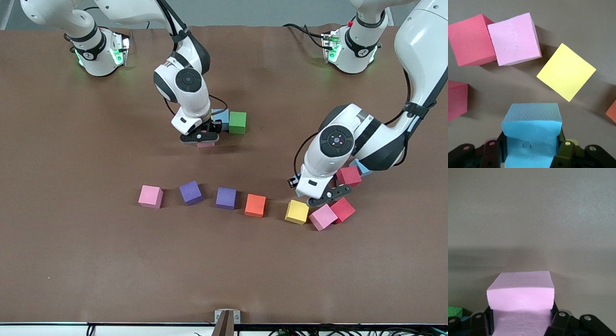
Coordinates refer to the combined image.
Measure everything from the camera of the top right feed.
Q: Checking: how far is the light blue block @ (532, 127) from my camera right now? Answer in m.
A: It's roughly 0.126 m from the lens.
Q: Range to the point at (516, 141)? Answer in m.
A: About 0.130 m.
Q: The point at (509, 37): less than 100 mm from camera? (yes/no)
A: No.
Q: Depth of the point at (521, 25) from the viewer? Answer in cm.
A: It's about 19.0 cm away.
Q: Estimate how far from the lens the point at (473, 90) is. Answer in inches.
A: About 11.0 in.
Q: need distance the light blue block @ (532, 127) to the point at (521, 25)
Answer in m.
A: I get 0.139 m.
